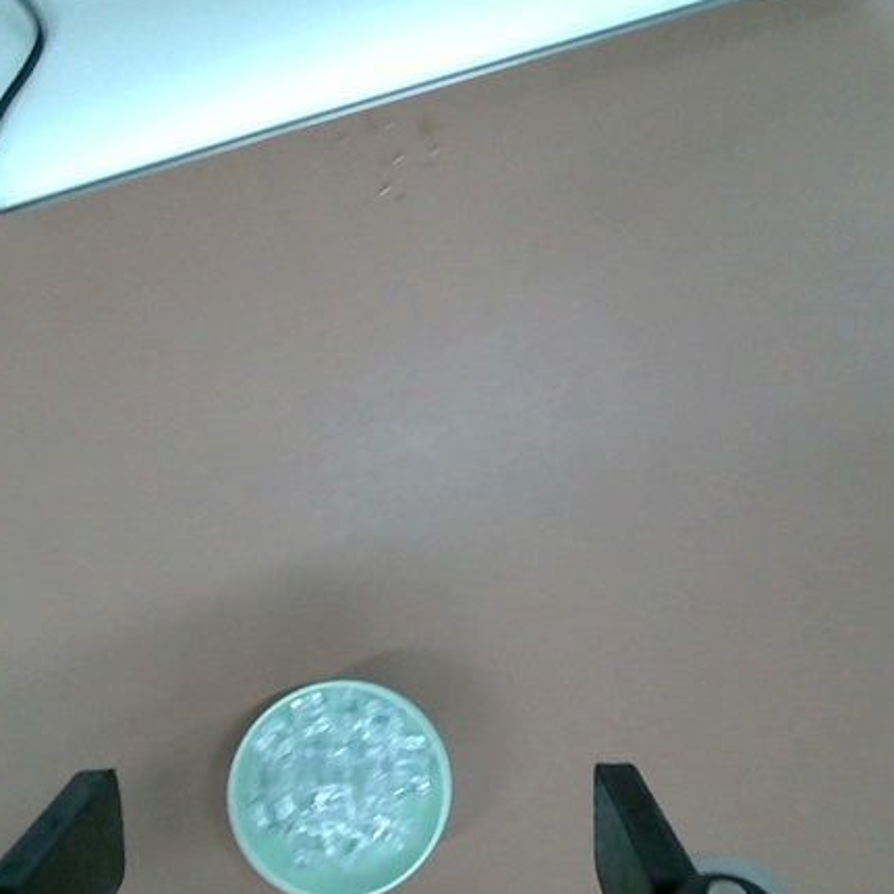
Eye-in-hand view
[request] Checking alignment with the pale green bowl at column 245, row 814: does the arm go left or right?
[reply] left
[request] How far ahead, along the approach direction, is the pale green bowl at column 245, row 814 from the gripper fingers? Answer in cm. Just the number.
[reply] 31.3
